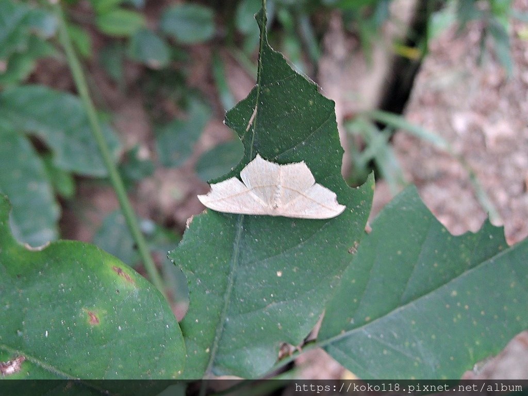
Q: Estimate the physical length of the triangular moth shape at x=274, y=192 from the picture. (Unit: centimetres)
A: 3.0 centimeters
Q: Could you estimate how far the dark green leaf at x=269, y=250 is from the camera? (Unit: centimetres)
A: 10.9 centimeters
